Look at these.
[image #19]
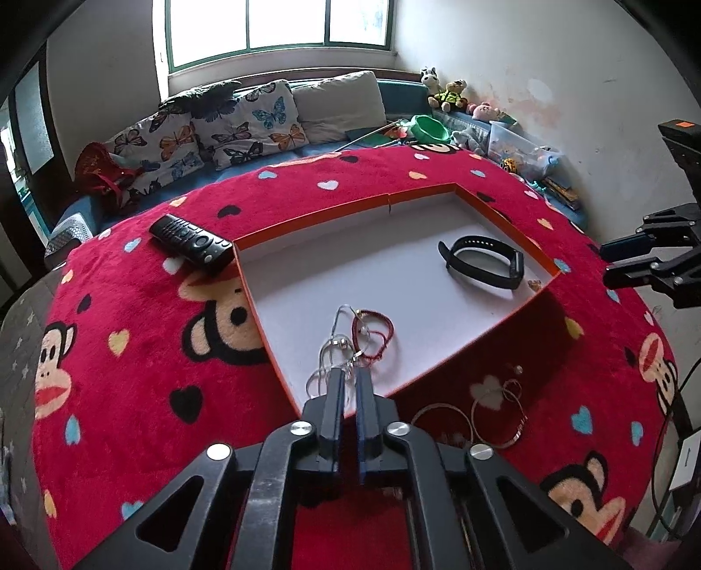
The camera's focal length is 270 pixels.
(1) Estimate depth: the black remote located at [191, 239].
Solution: 0.262 meters
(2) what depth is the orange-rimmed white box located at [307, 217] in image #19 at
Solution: 0.265 meters
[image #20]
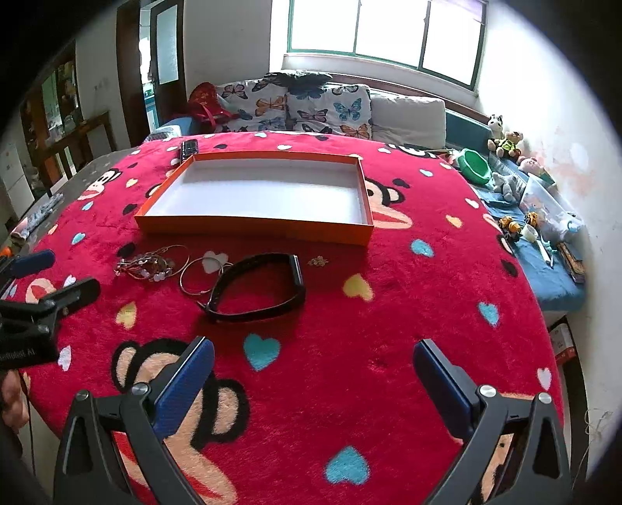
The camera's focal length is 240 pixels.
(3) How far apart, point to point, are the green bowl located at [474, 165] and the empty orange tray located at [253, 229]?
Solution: 1.601 meters
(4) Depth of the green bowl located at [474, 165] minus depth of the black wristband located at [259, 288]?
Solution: 0.971 meters
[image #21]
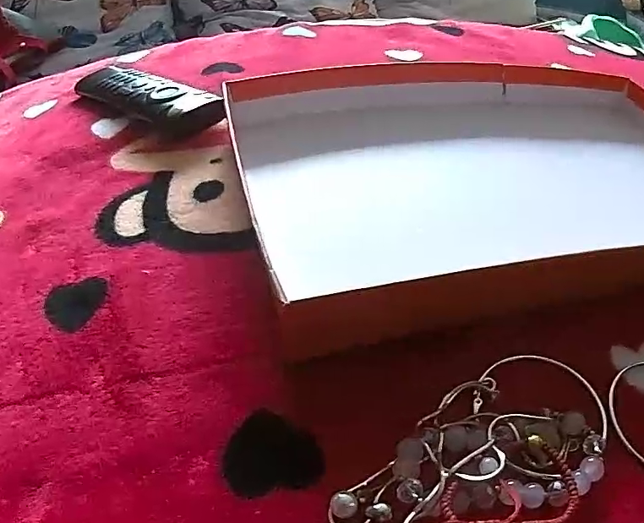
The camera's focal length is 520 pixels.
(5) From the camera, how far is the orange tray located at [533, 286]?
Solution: 0.181 meters
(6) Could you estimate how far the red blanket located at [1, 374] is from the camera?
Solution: 0.183 meters
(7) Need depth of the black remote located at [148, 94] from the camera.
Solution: 0.329 meters
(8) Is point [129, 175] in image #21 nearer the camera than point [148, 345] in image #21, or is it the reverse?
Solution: point [148, 345] in image #21
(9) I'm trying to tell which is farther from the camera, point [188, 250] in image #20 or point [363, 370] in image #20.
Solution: point [188, 250] in image #20
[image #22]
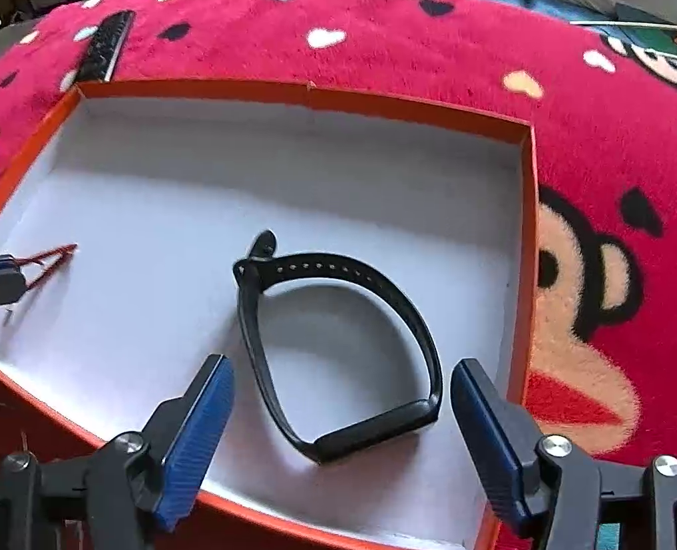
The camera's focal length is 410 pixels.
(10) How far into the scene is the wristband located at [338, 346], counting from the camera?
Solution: 0.163 meters
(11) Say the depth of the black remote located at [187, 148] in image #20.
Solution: 0.431 meters
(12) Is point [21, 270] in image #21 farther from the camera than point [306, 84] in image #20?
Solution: no
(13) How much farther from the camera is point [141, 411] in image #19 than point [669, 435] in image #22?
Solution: 0.032 meters
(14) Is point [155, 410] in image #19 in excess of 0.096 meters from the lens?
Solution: yes
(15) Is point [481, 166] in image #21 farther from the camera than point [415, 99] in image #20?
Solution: no
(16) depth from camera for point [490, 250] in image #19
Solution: 0.283 meters
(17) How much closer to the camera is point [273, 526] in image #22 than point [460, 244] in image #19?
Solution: 0.170 meters
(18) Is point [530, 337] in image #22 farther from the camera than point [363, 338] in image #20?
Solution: no
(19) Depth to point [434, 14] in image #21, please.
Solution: 1.595 meters
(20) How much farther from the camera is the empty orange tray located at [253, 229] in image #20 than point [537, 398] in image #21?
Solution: 0.088 meters
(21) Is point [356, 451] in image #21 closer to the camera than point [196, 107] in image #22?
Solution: yes
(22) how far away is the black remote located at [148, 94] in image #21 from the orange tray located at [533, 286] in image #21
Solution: 0.275 meters
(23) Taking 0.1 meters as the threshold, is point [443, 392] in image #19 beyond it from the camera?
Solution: yes
